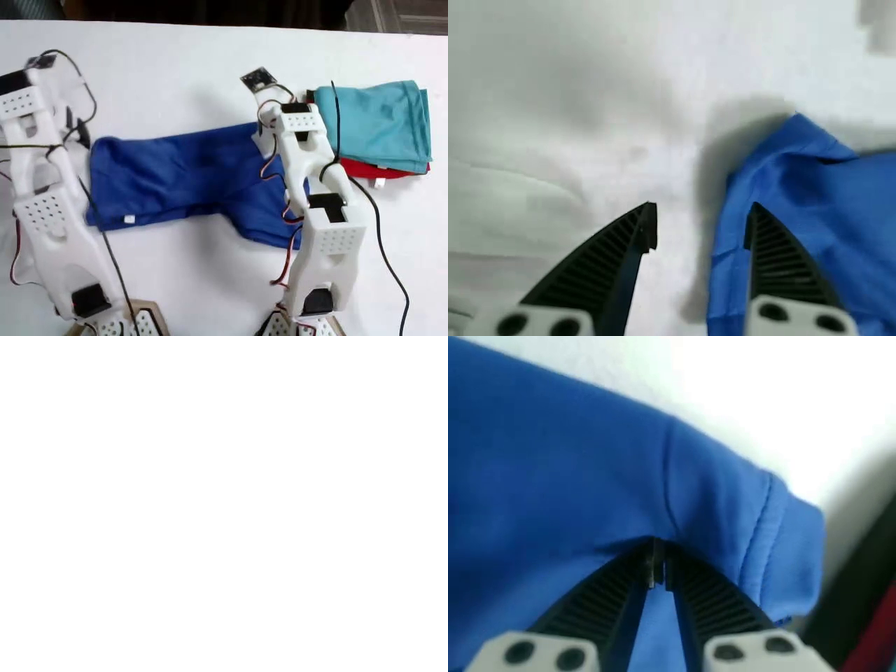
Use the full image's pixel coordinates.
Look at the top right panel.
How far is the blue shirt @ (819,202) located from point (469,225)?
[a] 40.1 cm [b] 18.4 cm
[b] 18.4 cm
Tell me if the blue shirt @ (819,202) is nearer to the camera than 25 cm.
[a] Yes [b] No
[a] Yes
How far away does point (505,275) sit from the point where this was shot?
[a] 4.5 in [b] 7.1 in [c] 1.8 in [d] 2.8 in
[b] 7.1 in
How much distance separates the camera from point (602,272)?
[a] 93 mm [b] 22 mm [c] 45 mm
[a] 93 mm
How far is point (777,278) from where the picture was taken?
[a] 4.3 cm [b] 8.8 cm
[b] 8.8 cm
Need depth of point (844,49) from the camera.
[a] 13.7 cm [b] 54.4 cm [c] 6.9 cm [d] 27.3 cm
[a] 13.7 cm
